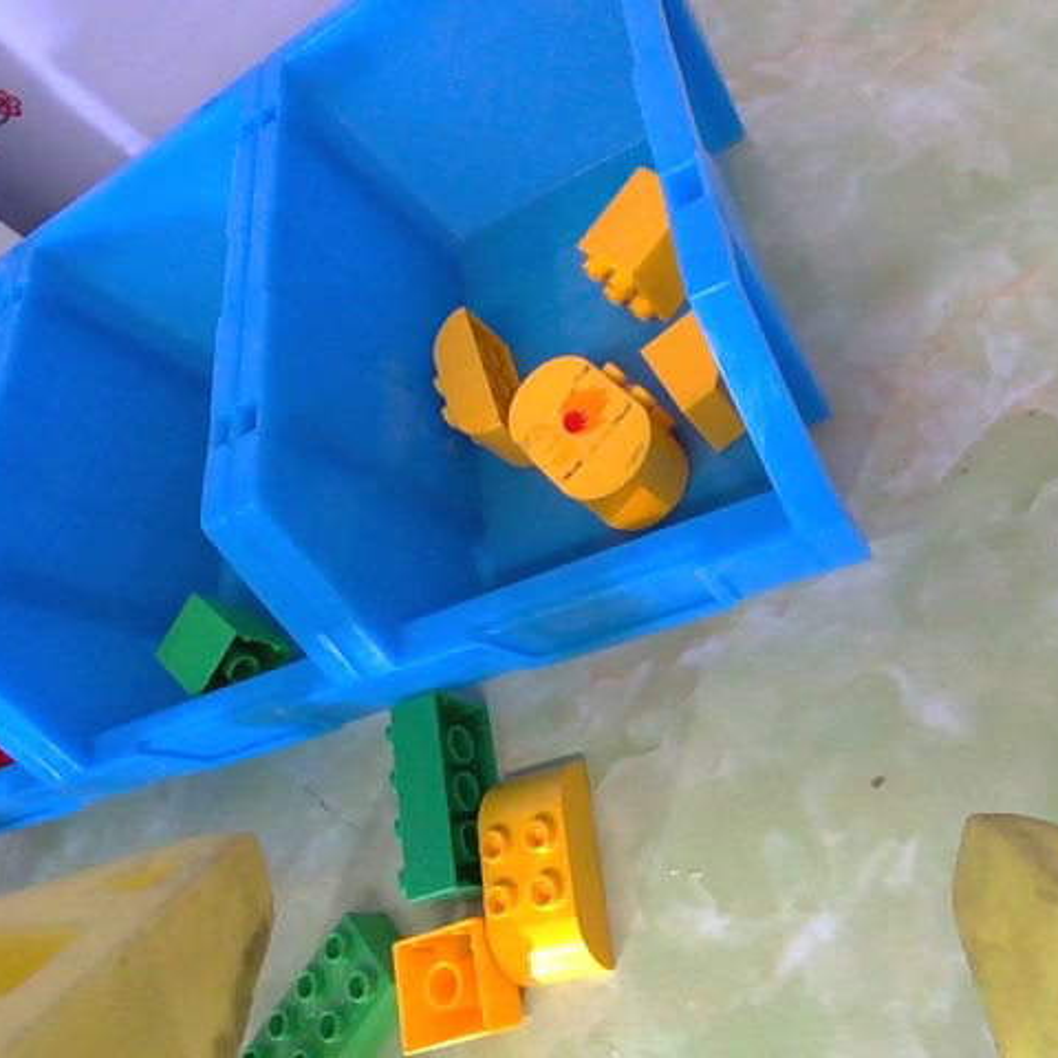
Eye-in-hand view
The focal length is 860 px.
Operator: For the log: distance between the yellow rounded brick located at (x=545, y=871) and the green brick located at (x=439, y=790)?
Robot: approx. 4.3 centimeters
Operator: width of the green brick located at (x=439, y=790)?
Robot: approx. 2.8 centimeters
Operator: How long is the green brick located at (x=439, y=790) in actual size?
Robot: approx. 6.4 centimeters
